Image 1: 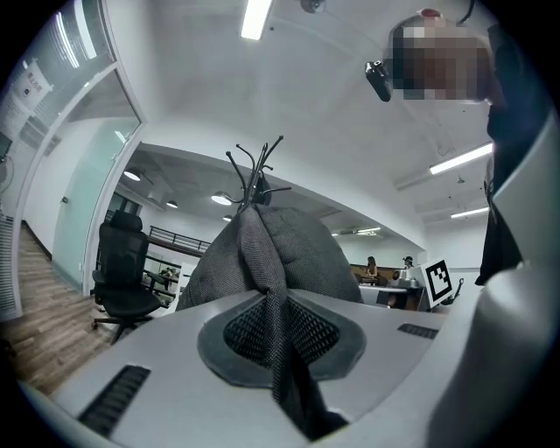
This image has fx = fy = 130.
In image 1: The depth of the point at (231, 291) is 0.106 metres.
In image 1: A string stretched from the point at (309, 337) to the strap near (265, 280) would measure 0.054 metres.
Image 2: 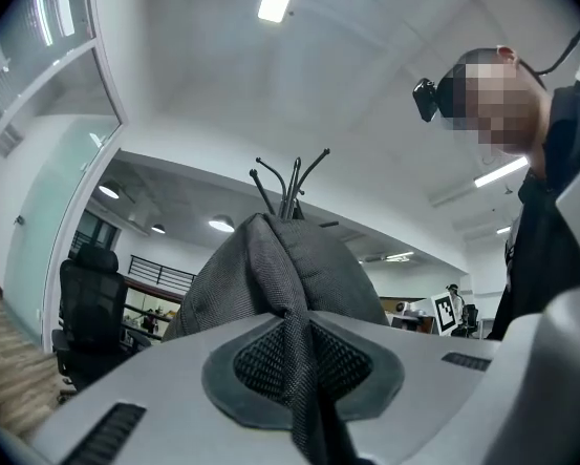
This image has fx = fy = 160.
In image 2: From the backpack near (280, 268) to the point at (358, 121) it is 2.797 metres.
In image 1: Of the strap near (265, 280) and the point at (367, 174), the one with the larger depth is the point at (367, 174).
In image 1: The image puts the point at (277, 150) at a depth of 1.827 metres.
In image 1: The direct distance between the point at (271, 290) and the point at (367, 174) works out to 3.251 metres.
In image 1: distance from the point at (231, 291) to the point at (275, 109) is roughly 2.721 metres
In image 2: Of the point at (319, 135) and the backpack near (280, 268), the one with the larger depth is the point at (319, 135).
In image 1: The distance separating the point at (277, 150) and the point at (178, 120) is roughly 1.630 metres.
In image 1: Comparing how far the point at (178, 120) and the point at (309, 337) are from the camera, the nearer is the point at (309, 337).
